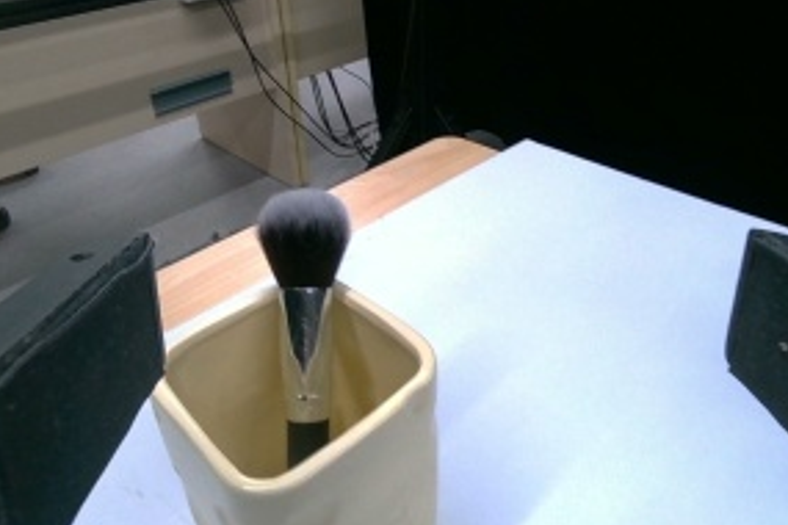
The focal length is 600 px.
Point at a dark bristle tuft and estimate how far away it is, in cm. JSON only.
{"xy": [302, 225], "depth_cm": 21.9}
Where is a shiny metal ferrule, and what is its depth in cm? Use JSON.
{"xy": [302, 299], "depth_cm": 22.5}
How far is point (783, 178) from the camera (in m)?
0.897
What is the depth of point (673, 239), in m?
0.441
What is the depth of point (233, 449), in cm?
24.5
